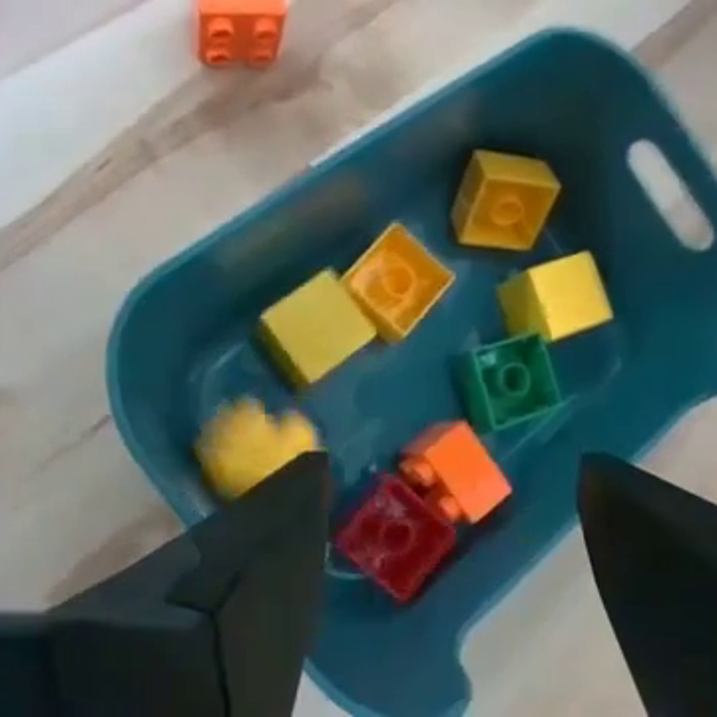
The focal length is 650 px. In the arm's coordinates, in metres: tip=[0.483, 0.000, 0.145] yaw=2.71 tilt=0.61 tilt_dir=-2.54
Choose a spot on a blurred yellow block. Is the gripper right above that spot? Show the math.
Blurred yellow block: pixel (243, 443)
Where the gripper would land: (297, 477)
Gap right in the image ≈ -0.025 m
Gap up in the image ≈ 0.012 m
Image right, in the arm's axes = (cos(yaw), sin(yaw)) = (cos(2.71), sin(2.71)) = (-0.908, 0.418)
Image up, in the arm's axes = (-sin(yaw), cos(yaw)) = (-0.418, -0.908)
Move = gap right × image right + gap up × image up = -0.025 × (-0.908, 0.418) + 0.012 × (-0.418, -0.908) = (0.018, -0.021) m
Goal = tip + move = (0.483, 0.000) + (0.018, -0.021) = (0.501, -0.021) m
Distance to move = √(0.018² + (-0.021)²) = 0.028 m
Lined up (within 0.02 m)? 0.028 ≥ 0.02, so no
